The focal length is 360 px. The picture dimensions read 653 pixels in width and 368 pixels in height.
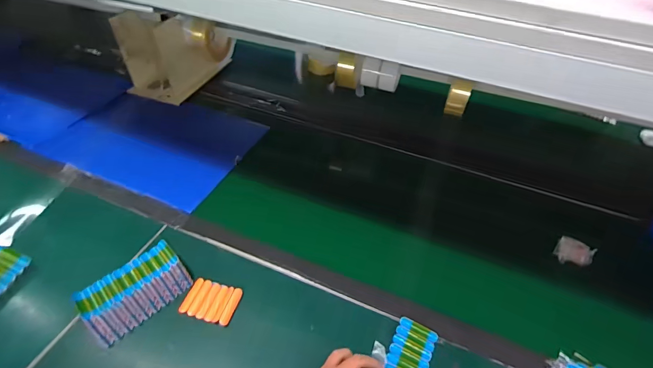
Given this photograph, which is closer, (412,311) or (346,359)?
(346,359)

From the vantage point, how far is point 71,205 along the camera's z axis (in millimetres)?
680

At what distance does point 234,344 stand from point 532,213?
2.045ft

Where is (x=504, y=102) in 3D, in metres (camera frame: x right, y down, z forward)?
(0.384, -0.176, 0.772)

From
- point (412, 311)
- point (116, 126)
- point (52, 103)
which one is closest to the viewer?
point (412, 311)

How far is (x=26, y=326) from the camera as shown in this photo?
23.21 inches

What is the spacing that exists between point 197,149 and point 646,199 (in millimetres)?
1070

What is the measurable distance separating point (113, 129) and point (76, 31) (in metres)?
0.59

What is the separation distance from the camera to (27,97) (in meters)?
1.08

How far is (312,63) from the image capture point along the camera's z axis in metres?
1.17

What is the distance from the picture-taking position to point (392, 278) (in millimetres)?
816

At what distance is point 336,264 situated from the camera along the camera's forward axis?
0.82 metres

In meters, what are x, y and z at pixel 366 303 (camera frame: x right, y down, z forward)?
(0.069, 0.207, 0.618)

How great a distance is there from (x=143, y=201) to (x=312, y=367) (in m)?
0.53

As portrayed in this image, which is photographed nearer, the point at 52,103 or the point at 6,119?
the point at 6,119

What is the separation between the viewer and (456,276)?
798mm

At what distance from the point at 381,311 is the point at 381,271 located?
0.22m

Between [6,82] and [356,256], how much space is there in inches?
42.57

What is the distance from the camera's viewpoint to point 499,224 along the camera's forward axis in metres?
0.77

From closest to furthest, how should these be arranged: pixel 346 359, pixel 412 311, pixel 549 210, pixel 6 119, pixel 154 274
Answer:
pixel 346 359 → pixel 154 274 → pixel 412 311 → pixel 549 210 → pixel 6 119

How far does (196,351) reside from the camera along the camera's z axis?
55.1 cm

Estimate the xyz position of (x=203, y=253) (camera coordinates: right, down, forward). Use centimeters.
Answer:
(-22.3, 12.7, 64.9)
